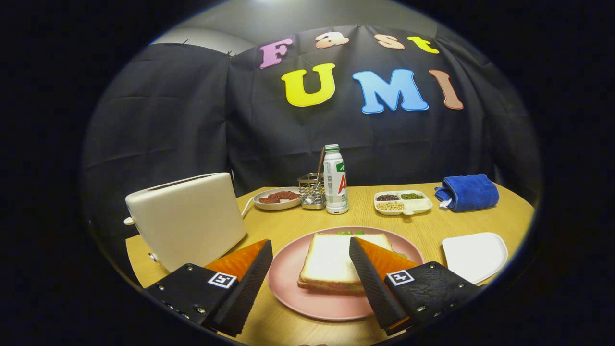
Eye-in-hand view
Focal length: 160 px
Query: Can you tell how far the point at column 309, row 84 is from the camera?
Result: Maybe 26.6 inches.
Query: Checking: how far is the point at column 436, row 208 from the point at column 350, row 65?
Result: My estimate is 32.5 inches.
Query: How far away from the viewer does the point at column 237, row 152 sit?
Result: The camera is 34.1 inches from the point at column 237, row 152.
